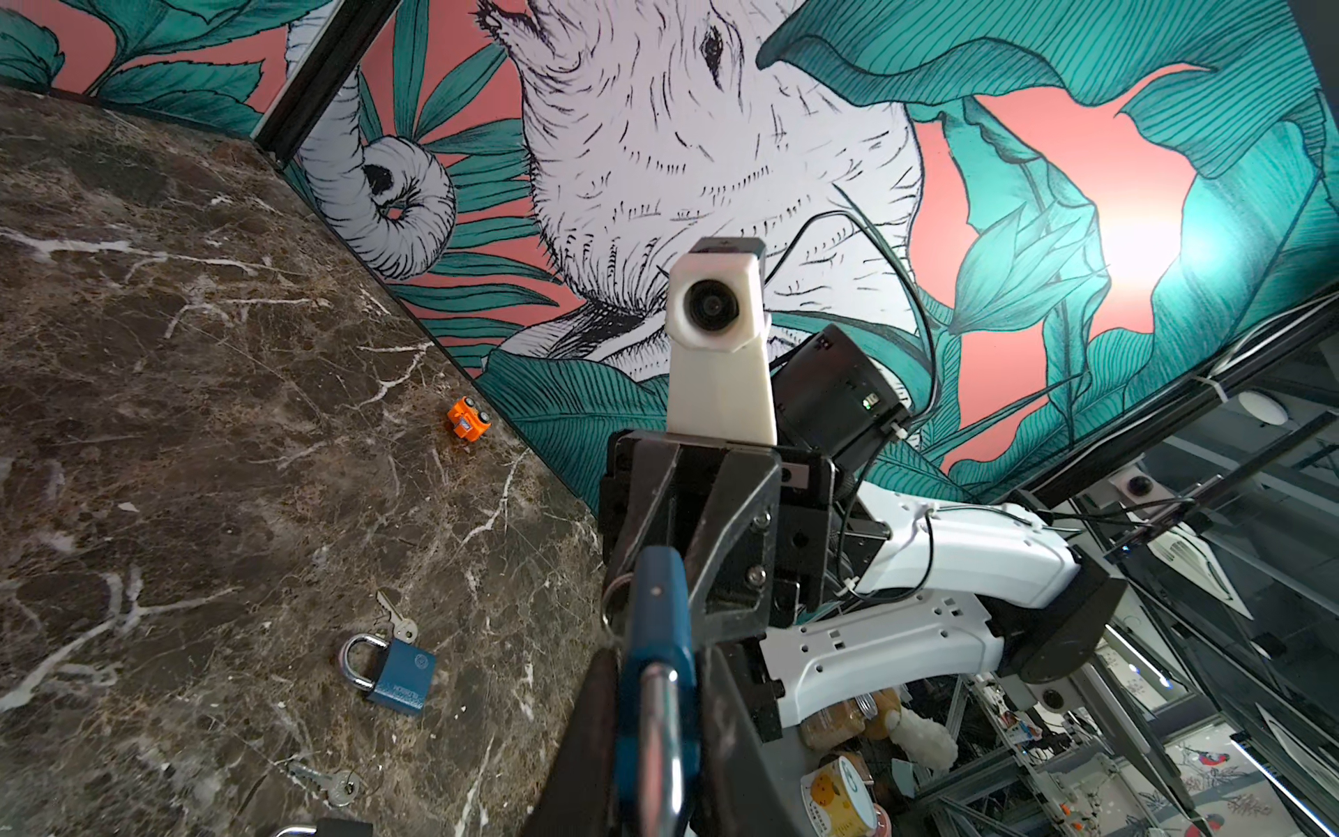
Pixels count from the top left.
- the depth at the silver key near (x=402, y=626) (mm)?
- 348 millimetres
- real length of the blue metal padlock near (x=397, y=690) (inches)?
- 2.4 inches
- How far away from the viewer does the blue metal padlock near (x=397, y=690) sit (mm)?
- 306 millimetres
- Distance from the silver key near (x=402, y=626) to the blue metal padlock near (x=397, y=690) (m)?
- 0.051 metres
